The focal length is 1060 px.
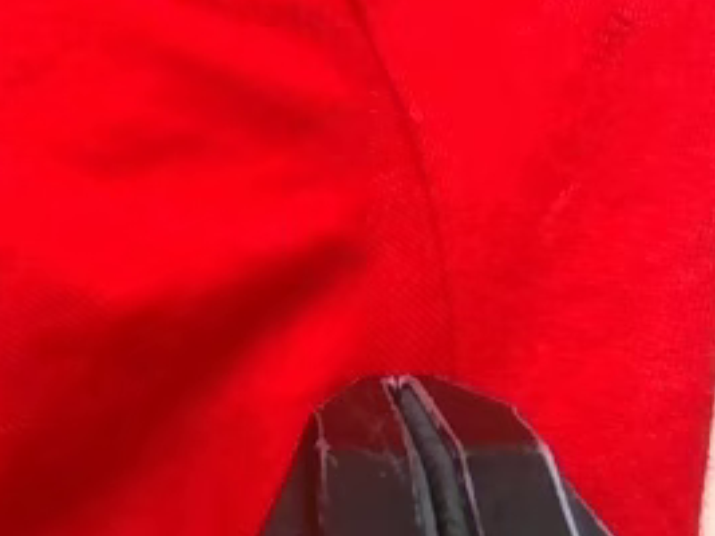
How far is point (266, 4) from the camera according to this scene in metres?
0.127

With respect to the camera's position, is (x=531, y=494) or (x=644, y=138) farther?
(x=644, y=138)

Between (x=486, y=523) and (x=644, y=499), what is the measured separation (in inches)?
1.41

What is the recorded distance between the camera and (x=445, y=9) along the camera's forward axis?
128 mm

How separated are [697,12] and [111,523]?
0.089 m

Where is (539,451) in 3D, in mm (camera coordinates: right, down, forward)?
(13, 13, 74)

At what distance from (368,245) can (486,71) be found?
1.06 inches

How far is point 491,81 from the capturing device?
4.80 inches

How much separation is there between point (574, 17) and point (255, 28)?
3.8 centimetres

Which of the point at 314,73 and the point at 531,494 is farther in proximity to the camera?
the point at 314,73

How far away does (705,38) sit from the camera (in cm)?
12.7

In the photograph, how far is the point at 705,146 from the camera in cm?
11.9

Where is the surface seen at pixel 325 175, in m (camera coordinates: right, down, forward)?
(-0.004, -0.010, 0.115)

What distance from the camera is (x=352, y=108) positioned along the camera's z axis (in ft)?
0.393

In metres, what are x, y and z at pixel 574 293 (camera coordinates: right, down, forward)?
(0.022, 0.003, 0.109)

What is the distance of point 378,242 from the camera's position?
0.363ft

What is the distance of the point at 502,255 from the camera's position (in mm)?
110

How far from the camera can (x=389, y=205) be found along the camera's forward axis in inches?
4.45

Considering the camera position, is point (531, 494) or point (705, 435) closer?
point (531, 494)

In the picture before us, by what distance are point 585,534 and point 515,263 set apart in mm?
46
